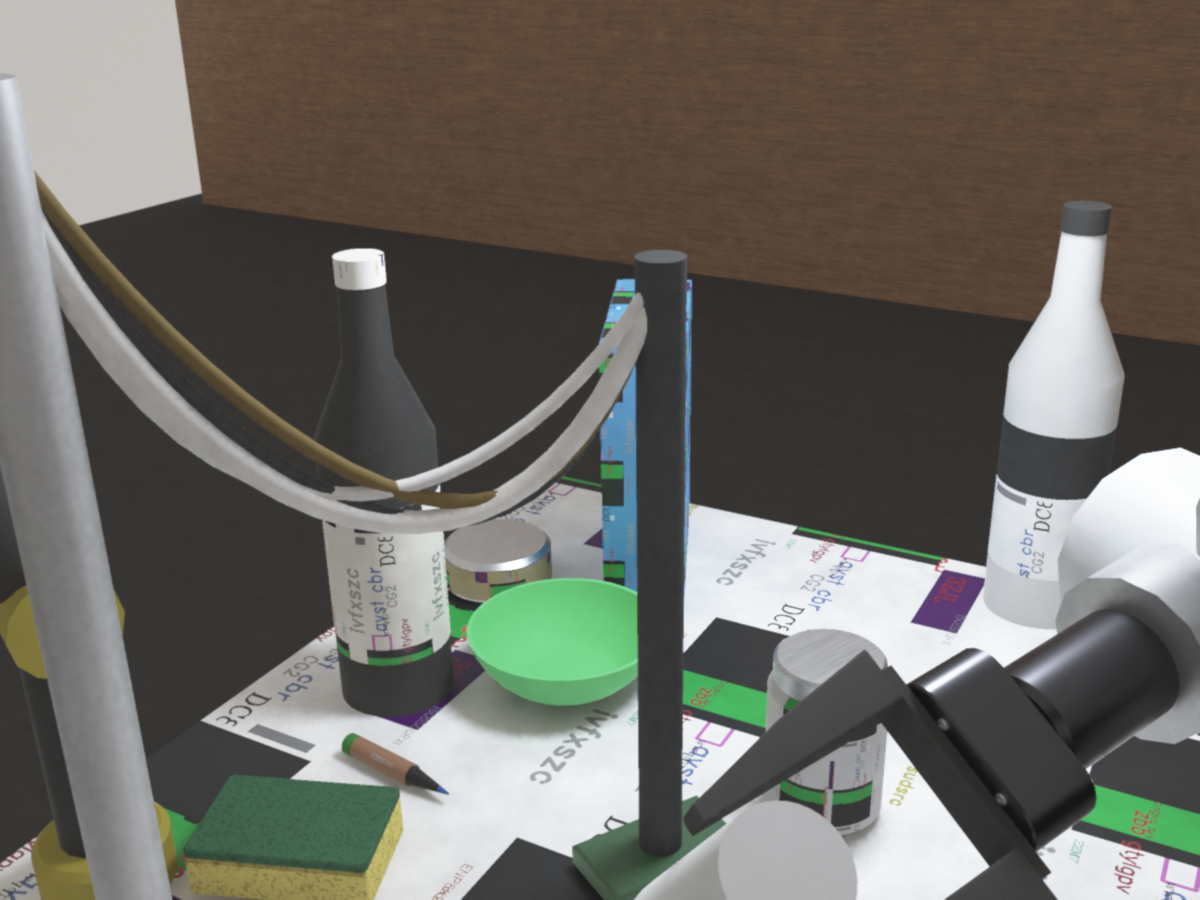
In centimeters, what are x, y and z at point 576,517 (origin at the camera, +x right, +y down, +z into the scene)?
(-2.0, 5.9, 111.6)

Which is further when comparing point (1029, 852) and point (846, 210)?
point (846, 210)

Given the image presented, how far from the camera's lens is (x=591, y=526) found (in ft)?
3.61

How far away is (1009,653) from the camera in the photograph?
90.4 cm

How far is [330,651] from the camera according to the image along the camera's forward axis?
922 millimetres

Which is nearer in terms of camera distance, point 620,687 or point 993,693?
point 993,693

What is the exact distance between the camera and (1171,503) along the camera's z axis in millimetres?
576

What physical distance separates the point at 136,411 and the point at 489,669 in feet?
10.19

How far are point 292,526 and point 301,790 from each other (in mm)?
2299

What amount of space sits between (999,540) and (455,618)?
40.4 cm

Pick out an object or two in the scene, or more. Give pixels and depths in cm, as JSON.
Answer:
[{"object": "can", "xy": [495, 558], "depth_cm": 97.4}, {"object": "bottle", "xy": [1054, 426], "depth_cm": 87.4}]

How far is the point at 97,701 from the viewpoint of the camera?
49.4cm

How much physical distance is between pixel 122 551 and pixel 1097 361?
245.8 centimetres

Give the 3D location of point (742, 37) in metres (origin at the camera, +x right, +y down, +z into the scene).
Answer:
(0.497, -1.439, 4.482)

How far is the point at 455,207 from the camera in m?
5.42

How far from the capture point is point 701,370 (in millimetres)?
3895

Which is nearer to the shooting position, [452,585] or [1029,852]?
[1029,852]

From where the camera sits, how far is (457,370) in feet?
12.91
